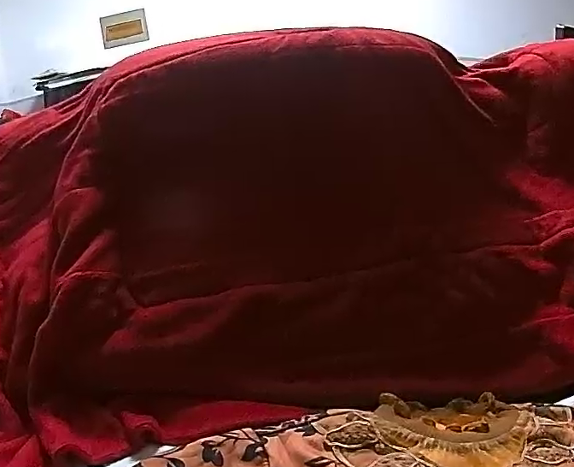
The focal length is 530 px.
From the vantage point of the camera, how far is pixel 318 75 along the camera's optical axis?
2.410ft

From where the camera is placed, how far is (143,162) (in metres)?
0.686

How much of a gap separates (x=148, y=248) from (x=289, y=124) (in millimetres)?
256

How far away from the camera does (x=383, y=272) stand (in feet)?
2.192

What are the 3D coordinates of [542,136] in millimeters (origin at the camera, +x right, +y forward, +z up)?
(421, 787, 182)

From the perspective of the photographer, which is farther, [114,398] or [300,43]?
[300,43]

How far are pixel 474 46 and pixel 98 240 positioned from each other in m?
4.014

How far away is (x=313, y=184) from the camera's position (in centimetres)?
70.1

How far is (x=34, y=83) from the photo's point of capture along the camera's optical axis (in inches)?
147.36

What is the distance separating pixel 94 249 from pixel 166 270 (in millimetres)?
94

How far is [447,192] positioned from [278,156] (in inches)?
9.59

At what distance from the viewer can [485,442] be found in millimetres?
510

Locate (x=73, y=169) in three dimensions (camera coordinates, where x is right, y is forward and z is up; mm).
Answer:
(-281, 669, 96)

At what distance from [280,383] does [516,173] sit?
50.2cm

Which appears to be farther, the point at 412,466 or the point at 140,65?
the point at 140,65

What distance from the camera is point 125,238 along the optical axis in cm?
65.5

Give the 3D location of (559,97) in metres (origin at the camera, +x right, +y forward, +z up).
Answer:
(0.452, 0.771, 0.249)

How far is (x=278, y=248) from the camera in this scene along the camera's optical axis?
0.676m

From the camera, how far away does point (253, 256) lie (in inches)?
26.26

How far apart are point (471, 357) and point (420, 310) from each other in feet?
0.291

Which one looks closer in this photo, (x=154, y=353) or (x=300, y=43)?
(x=154, y=353)
